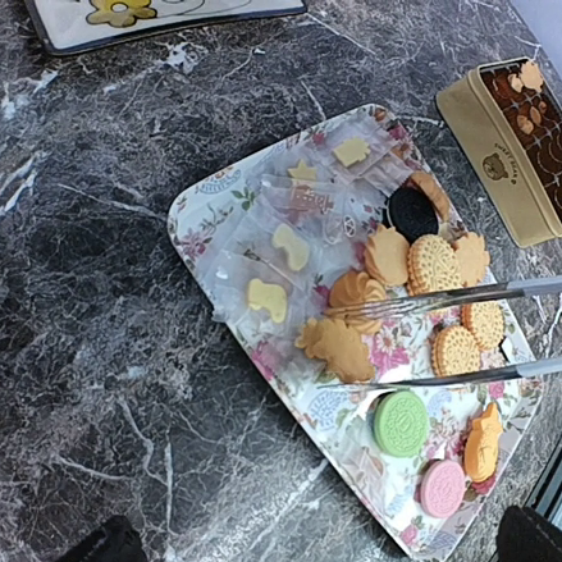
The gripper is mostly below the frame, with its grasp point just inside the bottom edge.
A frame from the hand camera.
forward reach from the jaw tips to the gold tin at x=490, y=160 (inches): 13
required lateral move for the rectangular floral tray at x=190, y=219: left
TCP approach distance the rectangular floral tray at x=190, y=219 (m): 0.16
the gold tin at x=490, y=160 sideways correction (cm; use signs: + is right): 16
